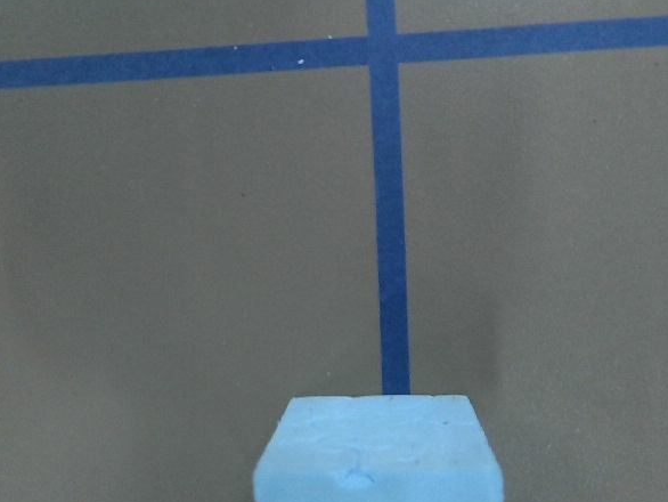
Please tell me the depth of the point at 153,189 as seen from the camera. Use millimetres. 191 millimetres.
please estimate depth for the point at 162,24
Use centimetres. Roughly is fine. 19 centimetres from the camera.
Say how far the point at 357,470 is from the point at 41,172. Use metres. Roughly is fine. It comes to 0.15 metres.
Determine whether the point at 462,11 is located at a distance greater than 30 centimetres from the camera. no
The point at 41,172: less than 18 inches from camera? yes
